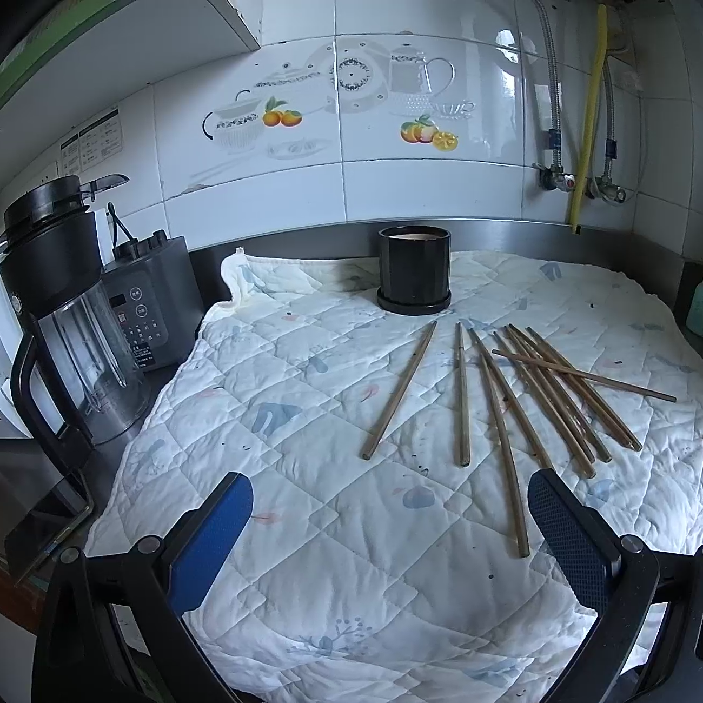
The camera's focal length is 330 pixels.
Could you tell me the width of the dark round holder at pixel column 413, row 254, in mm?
Approximately 97 millimetres.
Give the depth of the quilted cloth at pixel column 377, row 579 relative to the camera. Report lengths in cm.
17.9 centimetres, roughly.
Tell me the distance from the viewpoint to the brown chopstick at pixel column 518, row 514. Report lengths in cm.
Estimated at 20.7 centimetres.
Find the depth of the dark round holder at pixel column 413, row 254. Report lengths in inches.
Depth: 16.4 inches.
